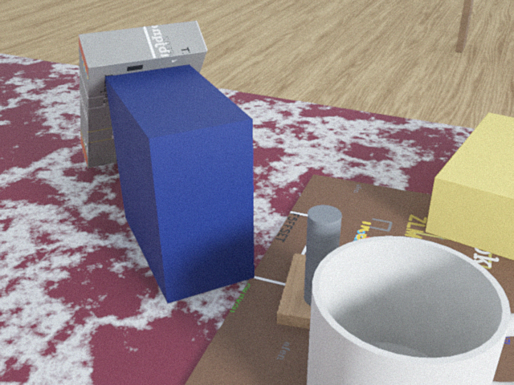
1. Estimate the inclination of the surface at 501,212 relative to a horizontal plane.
90 degrees.
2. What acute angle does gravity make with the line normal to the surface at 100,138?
50 degrees.
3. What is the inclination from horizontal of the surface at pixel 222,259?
90 degrees.
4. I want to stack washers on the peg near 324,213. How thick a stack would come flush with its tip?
6.1cm.
